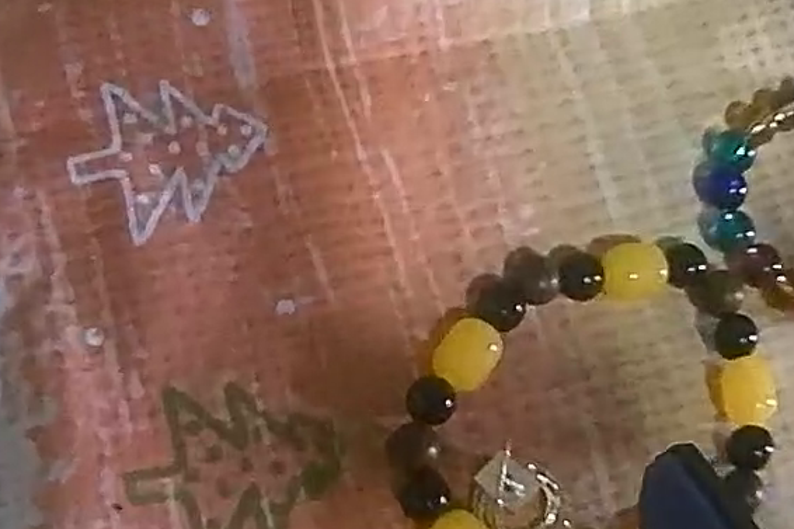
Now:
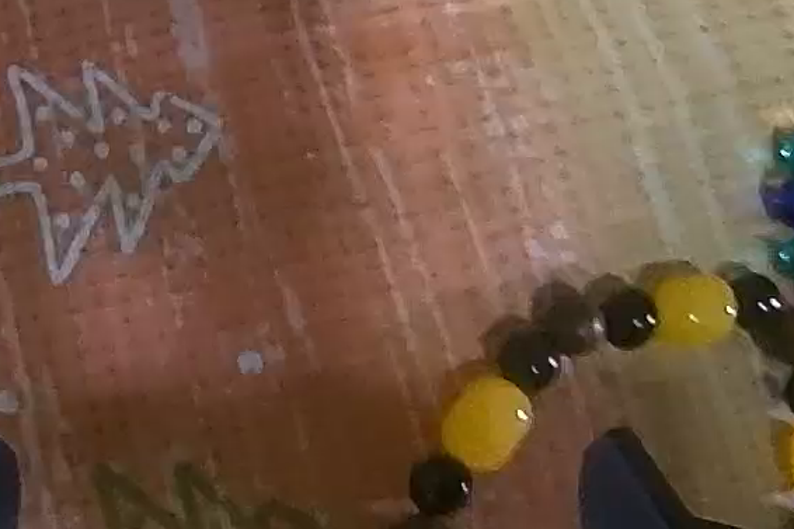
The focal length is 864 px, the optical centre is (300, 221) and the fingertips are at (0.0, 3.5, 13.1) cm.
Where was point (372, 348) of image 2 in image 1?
[378, 296]
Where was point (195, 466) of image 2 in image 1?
[241, 385]
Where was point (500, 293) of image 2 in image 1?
[478, 257]
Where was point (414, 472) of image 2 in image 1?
[410, 391]
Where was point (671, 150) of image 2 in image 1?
[618, 149]
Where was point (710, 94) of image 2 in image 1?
[651, 105]
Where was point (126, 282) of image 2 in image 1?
[192, 245]
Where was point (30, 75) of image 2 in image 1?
[118, 89]
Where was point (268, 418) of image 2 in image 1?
[298, 349]
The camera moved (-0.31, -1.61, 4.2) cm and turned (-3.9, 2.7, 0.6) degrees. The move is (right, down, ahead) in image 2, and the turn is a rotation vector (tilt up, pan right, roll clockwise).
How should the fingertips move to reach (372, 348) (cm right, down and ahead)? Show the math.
In image 1: (378, 296)
Lens distortion: small
With the camera's turn undone = (378, 296) rotated by (3.9, -2.7, -0.6) degrees = (337, 236)
Shift in y = 236 - 348 = -112 px
Pixels from centre = 236 - 221 = 15 px
Depth = (focal length * move down - pixels from centre * move ahead) / shift = (864 * (-1.61) - 15 * 4.2) / (-112) = (-1391.04 - 63) / (-112) = -1454.04 / (-112) = 13.0 cm
Right of the camera = (x - centre x) * depth / focal length = (372 - 300) * 13.0 / 864 = 1.1 cm
Down from the camera = (y - centre y) * depth / focal length = (348 - 221) * 13.0 / 864 = 1.9 cm
Offset = (right, down, depth) - fingertips = (1.1, 1.9, 13.0) - (0.0, 3.5, 13.1) = (1.1, -1.6, -0.1) cm
Would closing now pinch that exact spot? maybe
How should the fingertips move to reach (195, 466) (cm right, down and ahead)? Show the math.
In image 1: (241, 385)
Lens distortion: small
With the camera's turn undone = (241, 385) rotated by (3.9, -2.7, -0.6) degrees = (202, 326)
Shift in y = 326 - 466 = -140 px
Pixels from centre = 326 - 221 = 105 px
Depth = (focal length * move down - pixels from centre * move ahead) / shift = (864 * (-1.61) - 105 * 4.2) / (-140) = (-1391.04 - 441) / (-140) = -1832.04 / (-140) = 13.1 cm
Right of the camera = (x - centre x) * depth / focal length = (195 - 300) * 13.1 / 864 = -1.6 cm
Down from the camera = (y - centre y) * depth / focal length = (466 - 221) * 13.1 / 864 = 3.7 cm
Offset = (right, down, depth) - fingertips = (-1.6, 3.7, 13.1) - (0.0, 3.5, 13.1) = (-1.6, 0.2, 0.0) cm
Would closing now pinch that exact spot? yes
